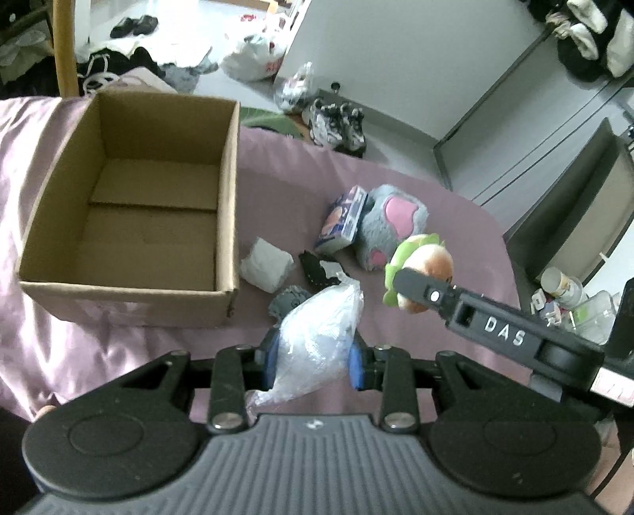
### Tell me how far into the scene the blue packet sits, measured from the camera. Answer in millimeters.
About 289 millimeters.

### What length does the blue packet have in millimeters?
About 82 millimeters.

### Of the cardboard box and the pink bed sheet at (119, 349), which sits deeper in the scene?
The pink bed sheet.

